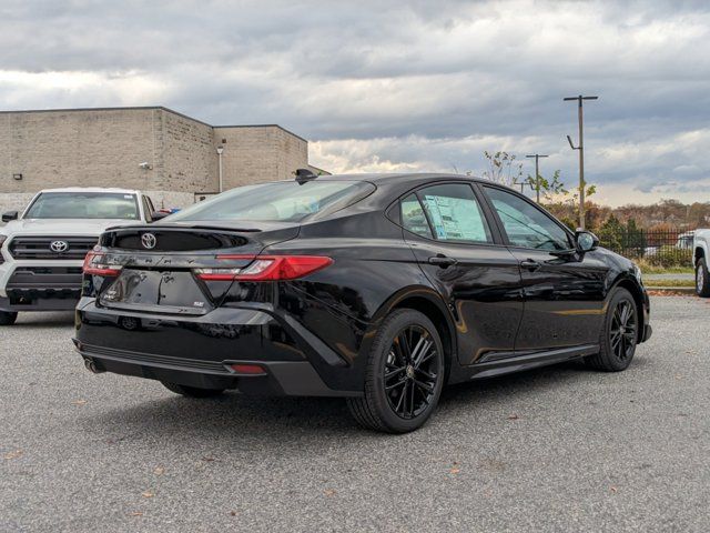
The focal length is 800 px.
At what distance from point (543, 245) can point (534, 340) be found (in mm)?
777

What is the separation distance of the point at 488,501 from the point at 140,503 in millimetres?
1555

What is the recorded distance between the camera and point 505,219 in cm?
585

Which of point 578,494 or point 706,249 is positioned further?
point 706,249

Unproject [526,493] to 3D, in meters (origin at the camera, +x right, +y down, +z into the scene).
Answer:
(0.79, 1.04, 3.70)

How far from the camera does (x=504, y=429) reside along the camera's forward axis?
4879 mm

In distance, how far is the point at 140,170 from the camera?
45344 millimetres

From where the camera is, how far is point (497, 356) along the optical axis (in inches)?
214

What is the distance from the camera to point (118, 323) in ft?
14.9

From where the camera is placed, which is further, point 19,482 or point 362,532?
point 19,482

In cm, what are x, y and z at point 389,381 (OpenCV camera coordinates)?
(20, 66, 465)

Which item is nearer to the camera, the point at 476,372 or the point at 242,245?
the point at 242,245

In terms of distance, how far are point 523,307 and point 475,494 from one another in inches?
86.4

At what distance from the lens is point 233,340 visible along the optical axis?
414 centimetres

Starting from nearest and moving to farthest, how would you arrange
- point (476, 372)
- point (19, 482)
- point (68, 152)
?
point (19, 482) < point (476, 372) < point (68, 152)

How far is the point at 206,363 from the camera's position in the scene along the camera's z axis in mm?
4215

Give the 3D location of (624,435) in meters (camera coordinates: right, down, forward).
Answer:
(1.57, 0.99, 4.70)

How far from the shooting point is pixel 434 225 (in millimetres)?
5207

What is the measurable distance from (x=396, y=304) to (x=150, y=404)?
205cm

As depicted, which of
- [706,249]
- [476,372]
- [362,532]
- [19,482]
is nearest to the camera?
[362,532]

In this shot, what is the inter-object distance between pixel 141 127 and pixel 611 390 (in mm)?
42244

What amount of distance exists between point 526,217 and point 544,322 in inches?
32.6

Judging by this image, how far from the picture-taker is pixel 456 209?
5.49 metres
